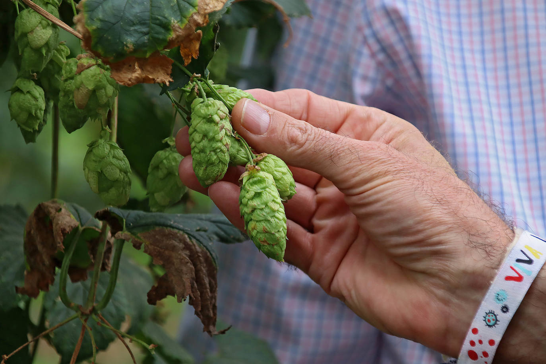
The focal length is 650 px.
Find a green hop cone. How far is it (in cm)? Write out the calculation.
Pixel: (263, 213)
Endpoints: (250, 165), (276, 260)
Size in the image = √((276 - 250)² + (260 - 165)²) = 98 px
True size ≈ 4.2 cm
Depth = focal length × true size / size in the image = 650 × 4.2 / 98 = 27.9 cm
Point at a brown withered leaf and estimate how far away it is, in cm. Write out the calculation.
Pixel: (178, 253)
Endpoints: (110, 207), (223, 330)
Size in the image = √((223 - 110)² + (330 - 207)²) = 167 px
True size ≈ 8.5 cm
Depth = focal length × true size / size in the image = 650 × 8.5 / 167 = 33.1 cm
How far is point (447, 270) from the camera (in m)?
0.36
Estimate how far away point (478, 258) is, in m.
0.36
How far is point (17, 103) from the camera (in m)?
0.29
